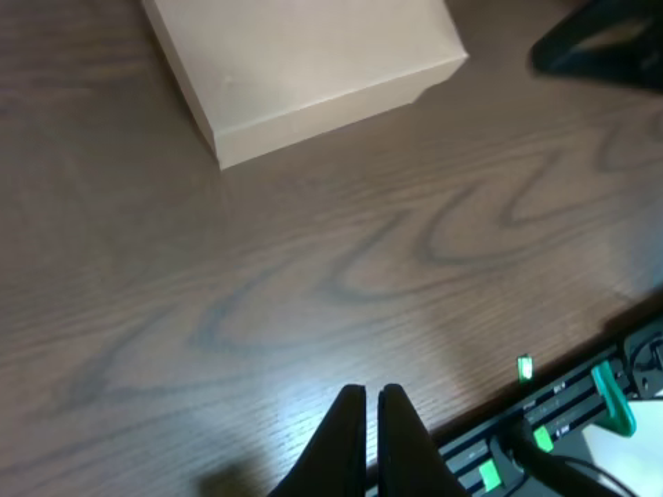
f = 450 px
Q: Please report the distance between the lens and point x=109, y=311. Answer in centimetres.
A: About 36.3 centimetres
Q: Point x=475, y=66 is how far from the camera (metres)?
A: About 0.444 metres
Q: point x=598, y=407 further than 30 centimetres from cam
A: Yes
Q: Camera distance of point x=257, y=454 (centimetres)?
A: About 37.9 centimetres
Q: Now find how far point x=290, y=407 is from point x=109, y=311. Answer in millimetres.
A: About 165 millimetres
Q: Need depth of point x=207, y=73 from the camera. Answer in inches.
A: About 11.2 inches
